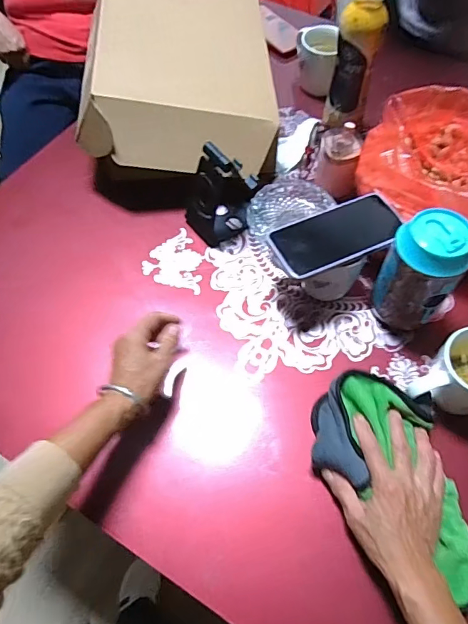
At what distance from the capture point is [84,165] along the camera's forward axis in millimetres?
720

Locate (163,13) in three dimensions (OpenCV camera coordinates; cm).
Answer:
(-11.1, -47.0, 73.9)

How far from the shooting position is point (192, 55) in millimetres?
688

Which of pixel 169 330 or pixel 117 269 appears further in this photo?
pixel 117 269

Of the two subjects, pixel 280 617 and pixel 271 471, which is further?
pixel 271 471

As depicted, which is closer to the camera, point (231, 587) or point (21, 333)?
point (231, 587)

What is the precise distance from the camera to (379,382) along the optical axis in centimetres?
49.1

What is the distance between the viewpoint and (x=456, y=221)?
477 mm

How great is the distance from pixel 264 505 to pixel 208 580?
0.09 metres

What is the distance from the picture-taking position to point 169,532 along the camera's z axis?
454mm

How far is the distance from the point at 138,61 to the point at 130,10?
0.438 ft

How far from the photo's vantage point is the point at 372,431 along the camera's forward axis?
463 mm

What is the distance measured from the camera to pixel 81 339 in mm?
630

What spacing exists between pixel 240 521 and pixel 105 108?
20.98 inches

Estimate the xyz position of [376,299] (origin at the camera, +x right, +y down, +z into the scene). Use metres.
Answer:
(0.181, -0.015, 0.571)

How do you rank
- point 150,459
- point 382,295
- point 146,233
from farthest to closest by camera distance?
1. point 146,233
2. point 382,295
3. point 150,459

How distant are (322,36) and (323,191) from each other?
30.7 centimetres

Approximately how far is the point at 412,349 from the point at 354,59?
0.42 m

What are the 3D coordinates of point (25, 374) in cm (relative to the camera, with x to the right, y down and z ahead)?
(-27.7, 8.3, 60.0)

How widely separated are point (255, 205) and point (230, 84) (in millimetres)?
178

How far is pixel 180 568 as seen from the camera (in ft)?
1.44

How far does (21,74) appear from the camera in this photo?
1.21 m

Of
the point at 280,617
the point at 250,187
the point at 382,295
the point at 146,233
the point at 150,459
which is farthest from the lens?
the point at 146,233
